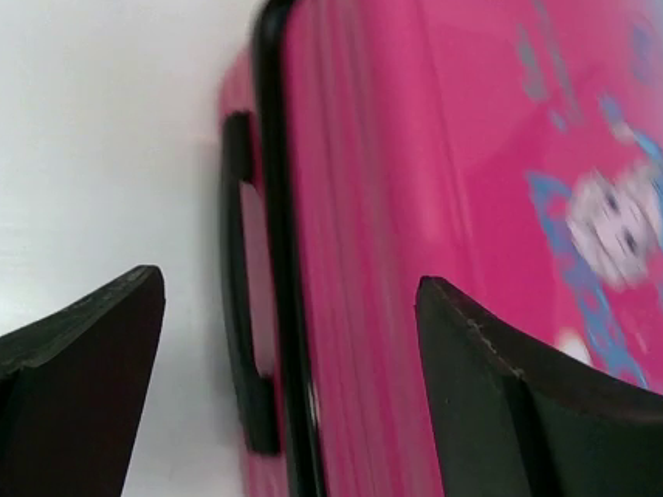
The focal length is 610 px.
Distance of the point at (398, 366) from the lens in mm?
Roughly 271 millimetres from the viewpoint.
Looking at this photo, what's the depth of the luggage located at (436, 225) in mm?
It's roughly 262 millimetres from the lens.
